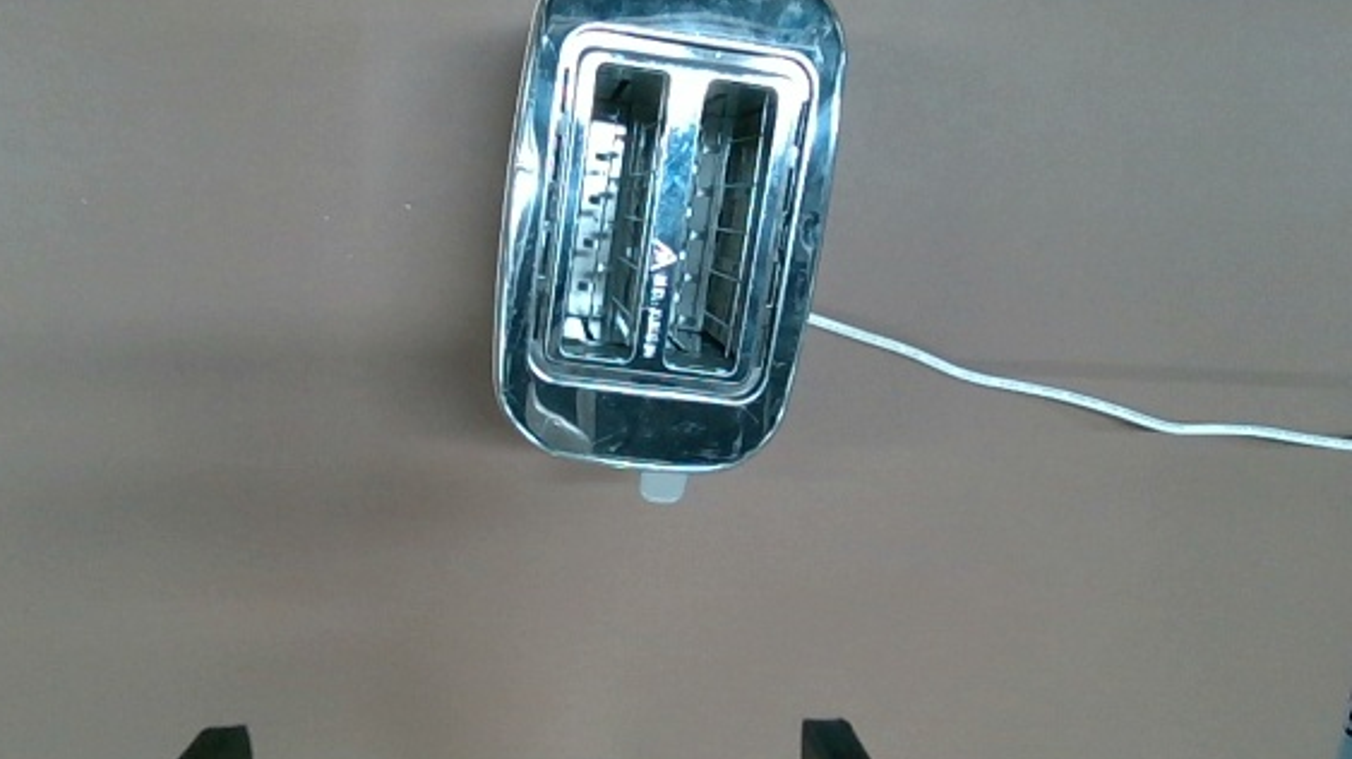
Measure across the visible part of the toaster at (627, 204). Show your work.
Physical size: about 15.4 cm
Endpoints: (508, 187), (819, 232)
Apparent size = sqrt((819 - 508)^2 + (232 - 187)^2) = 314 px
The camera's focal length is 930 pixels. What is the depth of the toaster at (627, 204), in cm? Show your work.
Depth = focal length * physical size / apparent size = 930 * 15.4 / 314 = 45.6 cm
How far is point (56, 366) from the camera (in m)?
0.625
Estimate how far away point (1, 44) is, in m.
0.582
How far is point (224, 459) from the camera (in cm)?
64.5
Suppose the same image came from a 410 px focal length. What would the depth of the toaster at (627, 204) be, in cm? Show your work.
Depth = focal length * physical size / apparent size = 410 * 15.4 / 314 = 20.1 cm
